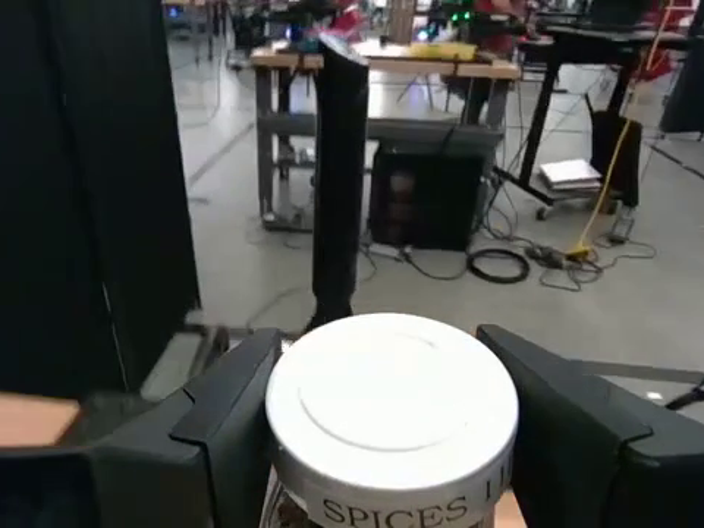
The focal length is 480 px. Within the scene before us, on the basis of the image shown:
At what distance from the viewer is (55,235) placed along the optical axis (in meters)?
0.983

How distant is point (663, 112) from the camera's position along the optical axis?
460.4 centimetres

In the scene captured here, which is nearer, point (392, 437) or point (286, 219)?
point (392, 437)

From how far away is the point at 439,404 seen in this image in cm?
7.8

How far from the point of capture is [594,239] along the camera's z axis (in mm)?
2603

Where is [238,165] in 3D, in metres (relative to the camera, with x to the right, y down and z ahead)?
(-0.795, -0.689, 3.281)

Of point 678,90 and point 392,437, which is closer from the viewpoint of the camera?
point 392,437

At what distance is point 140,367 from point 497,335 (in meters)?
1.507

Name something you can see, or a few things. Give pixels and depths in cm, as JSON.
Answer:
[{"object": "white-lidded spice jar", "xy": [390, 404], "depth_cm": 7.8}]

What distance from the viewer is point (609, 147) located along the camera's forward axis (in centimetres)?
278.8

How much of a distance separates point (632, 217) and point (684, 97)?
237.2 centimetres

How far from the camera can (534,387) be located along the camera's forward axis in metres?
0.077

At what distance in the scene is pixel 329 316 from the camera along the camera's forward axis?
150.0 cm

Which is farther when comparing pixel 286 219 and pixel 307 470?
pixel 286 219

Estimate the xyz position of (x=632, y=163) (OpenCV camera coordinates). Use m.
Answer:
(1.570, -0.563, 2.735)

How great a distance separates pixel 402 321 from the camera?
3.83 inches

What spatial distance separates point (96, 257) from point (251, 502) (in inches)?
48.10

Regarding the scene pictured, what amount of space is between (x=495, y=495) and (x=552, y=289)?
2227mm
